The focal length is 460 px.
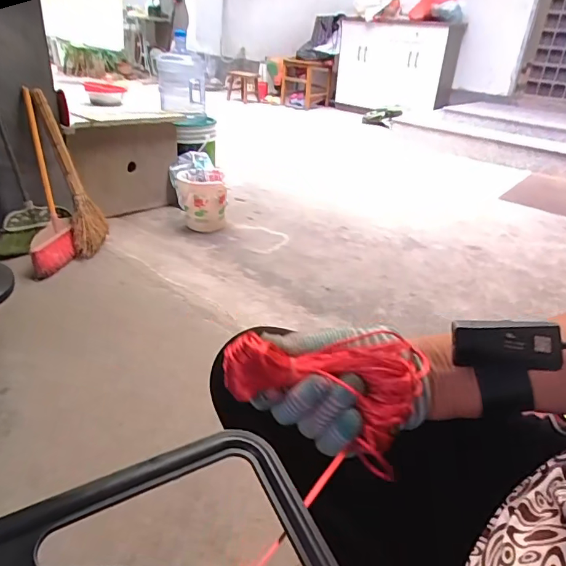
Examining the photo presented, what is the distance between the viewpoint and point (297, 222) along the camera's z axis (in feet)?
7.34

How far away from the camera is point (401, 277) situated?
1.77 meters

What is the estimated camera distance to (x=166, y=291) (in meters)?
1.54

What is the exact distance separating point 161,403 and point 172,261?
765mm

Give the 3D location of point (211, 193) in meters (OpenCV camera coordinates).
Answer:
(-0.315, -0.393, 1.998)

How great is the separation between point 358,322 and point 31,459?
0.96 metres

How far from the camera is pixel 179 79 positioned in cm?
234.0

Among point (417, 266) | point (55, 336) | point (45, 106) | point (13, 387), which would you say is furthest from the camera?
point (417, 266)

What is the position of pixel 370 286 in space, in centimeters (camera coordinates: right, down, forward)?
(31.5, 1.4, 164.6)

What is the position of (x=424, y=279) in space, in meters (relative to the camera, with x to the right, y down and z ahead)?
(0.543, -0.013, 1.751)

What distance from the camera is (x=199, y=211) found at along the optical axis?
205.6 centimetres

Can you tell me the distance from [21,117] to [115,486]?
1800 mm

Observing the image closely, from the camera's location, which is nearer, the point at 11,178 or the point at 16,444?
the point at 16,444

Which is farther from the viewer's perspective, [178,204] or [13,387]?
[178,204]

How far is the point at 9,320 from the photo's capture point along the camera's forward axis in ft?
4.08

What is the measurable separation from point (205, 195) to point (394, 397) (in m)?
1.81

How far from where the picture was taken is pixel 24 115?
65.35 inches

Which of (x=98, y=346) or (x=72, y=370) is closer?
(x=72, y=370)

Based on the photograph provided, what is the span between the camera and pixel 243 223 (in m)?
2.22

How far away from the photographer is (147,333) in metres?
1.33

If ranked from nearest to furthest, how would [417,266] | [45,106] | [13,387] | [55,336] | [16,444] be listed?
[16,444] → [13,387] → [55,336] → [45,106] → [417,266]

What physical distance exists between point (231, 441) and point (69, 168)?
1772 millimetres

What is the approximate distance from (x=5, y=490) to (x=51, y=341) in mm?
456
